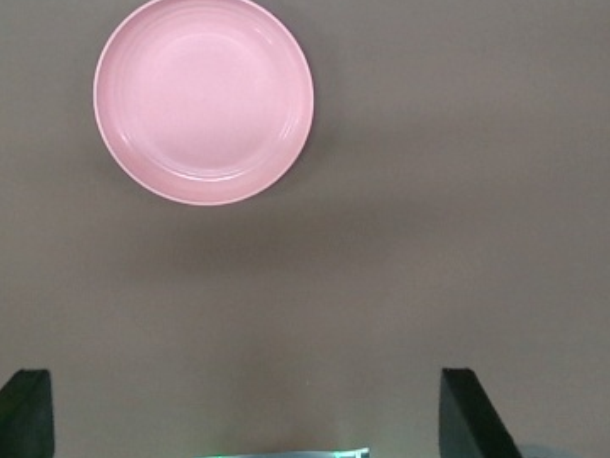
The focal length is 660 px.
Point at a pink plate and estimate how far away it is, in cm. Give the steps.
Position in the image: (204, 95)
Opposite edges: (94, 98), (314, 98)
Size in pixels = 314 - 94 = 220 px
Real size ≈ 19.9 cm
Distance = focal length · real size / size in pixels = 660 · 19.9 / 220 = 59.7 cm
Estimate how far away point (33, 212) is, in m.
0.643
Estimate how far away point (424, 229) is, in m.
0.653
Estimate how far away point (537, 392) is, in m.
0.700
